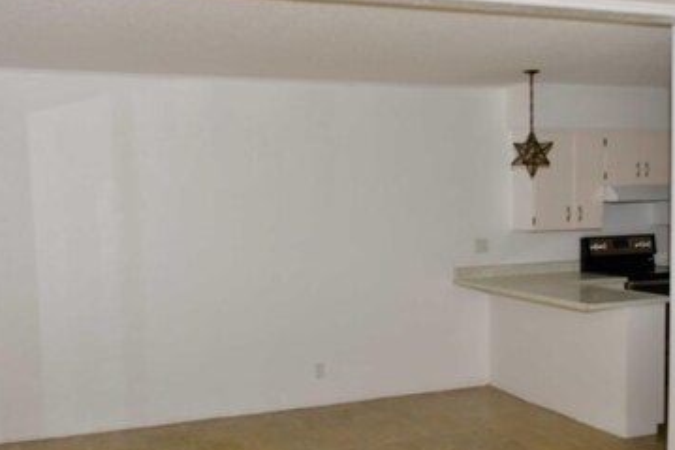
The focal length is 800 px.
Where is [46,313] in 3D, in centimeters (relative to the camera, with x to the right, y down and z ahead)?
(-191, 58, 535)

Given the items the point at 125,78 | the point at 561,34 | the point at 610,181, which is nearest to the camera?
the point at 561,34

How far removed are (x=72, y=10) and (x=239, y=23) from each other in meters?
0.76

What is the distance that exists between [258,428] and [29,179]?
7.29 feet

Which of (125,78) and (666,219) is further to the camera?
(666,219)

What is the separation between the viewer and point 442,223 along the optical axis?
6.36 meters

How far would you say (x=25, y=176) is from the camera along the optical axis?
5299mm

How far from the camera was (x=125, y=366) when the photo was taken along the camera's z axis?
552cm

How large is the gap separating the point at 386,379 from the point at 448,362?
0.56 m

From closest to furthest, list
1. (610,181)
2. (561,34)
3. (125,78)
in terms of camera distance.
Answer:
(561,34)
(125,78)
(610,181)

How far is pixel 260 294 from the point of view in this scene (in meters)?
5.84

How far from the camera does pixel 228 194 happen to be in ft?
18.8

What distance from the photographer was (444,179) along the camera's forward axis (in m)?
6.35

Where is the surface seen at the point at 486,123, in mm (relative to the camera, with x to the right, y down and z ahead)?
(1197, -814, 6436)

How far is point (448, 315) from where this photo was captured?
6387 mm

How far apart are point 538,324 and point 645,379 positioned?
101cm

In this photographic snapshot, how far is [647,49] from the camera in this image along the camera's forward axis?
4.88 meters

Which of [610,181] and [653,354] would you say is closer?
[653,354]

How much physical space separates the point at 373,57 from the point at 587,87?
2336 millimetres

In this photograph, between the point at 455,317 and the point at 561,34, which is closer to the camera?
the point at 561,34

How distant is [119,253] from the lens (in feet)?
18.1

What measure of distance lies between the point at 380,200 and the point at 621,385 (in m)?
2.24

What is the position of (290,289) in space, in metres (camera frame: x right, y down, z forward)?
(-0.34, 0.47, 5.92)
